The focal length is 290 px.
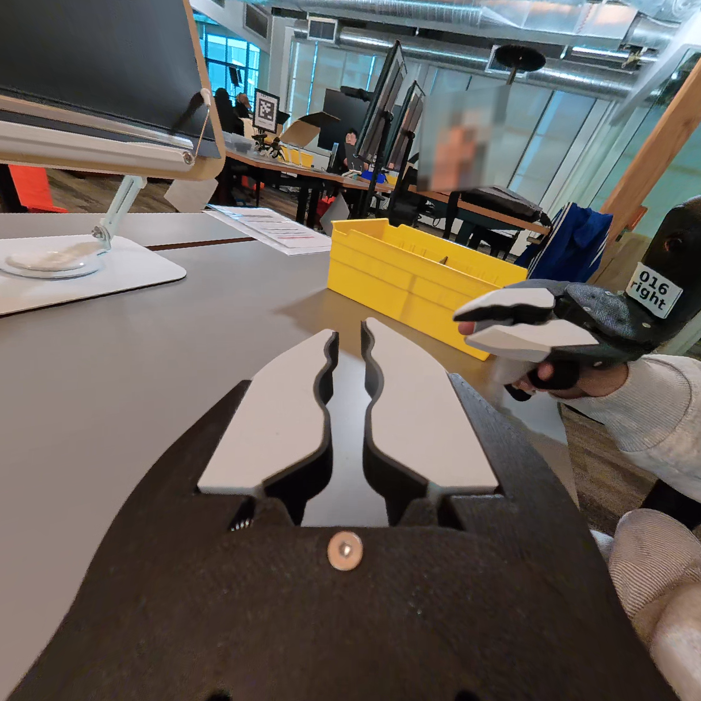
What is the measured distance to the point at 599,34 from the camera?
11.238ft

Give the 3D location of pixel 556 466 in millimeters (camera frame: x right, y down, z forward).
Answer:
(190, 107, 271)

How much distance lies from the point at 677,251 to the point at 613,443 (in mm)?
2036

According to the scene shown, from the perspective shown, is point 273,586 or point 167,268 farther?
point 167,268

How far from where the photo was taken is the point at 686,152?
4315mm

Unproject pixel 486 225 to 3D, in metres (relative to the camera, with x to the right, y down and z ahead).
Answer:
(0.731, -0.668, 1.577)

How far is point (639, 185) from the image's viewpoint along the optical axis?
202.8 cm

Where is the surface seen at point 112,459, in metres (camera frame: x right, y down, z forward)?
(-0.143, 0.066, 0.177)

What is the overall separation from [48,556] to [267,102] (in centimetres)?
383.6

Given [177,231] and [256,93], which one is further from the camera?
[256,93]

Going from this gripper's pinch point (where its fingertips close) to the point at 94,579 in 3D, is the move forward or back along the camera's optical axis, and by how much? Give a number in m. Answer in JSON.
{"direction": "back", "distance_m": 0.094}

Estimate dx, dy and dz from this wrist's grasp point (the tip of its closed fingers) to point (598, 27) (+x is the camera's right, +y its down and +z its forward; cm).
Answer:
(287.8, -373.0, 326.5)

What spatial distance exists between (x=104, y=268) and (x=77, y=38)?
0.204 m

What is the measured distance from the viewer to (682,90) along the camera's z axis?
184.2 cm

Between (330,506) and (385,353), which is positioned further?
(330,506)

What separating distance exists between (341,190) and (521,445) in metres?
3.521

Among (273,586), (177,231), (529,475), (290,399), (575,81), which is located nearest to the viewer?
(273,586)

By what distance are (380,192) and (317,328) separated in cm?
385.3

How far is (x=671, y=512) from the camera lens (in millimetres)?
342

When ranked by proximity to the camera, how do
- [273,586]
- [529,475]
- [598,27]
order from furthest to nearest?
[598,27] → [529,475] → [273,586]

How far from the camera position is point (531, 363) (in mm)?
223

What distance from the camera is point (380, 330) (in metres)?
0.120

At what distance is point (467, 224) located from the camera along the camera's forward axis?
164.1 cm

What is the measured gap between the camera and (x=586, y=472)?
141.6 centimetres

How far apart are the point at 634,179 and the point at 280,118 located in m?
4.232

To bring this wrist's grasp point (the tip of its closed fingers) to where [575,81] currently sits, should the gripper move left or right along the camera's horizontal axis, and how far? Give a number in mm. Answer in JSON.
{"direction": "right", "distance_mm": 3486}

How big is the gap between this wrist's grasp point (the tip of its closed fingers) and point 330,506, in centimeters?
11.7
